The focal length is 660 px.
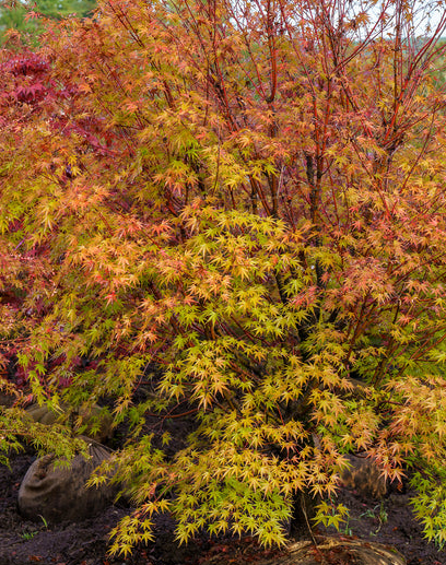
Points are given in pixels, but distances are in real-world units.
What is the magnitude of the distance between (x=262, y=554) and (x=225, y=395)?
168 centimetres

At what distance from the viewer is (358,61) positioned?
5.07m

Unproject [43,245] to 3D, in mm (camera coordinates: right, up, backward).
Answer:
(-1801, 378, -6712)

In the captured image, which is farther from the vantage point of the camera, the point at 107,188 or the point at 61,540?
the point at 61,540

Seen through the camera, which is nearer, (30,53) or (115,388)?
(115,388)

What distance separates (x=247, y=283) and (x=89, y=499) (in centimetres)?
387

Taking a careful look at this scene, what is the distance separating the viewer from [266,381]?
15.9ft

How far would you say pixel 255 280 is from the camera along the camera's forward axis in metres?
4.82

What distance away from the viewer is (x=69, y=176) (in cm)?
505

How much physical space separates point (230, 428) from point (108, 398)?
4957 millimetres

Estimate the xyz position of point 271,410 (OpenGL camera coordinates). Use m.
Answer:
(0.39, -1.03, -5.37)

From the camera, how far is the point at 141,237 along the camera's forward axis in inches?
174

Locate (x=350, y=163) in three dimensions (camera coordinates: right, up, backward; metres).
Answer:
(0.94, 0.88, -4.77)

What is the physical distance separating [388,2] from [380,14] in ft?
0.33

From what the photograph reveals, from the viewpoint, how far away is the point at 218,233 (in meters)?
4.49

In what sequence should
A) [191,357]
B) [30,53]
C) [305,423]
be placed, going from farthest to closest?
[30,53] > [305,423] > [191,357]

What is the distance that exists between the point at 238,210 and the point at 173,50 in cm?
123

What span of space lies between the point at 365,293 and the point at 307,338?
3.11 feet

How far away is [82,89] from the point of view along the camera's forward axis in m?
4.56

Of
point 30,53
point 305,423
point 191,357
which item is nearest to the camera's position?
point 191,357

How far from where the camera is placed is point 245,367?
5.41 metres

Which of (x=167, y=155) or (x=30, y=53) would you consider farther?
(x=30, y=53)

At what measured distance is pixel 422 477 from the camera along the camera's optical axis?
559 cm
